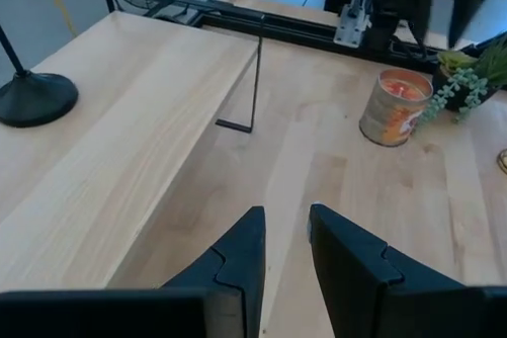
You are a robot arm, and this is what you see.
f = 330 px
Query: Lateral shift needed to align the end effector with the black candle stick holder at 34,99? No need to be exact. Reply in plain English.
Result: 0.20 metres left to line up with the black candle stick holder at 34,99.
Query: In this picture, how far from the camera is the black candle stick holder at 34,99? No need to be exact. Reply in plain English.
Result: Looks like 0.27 metres.
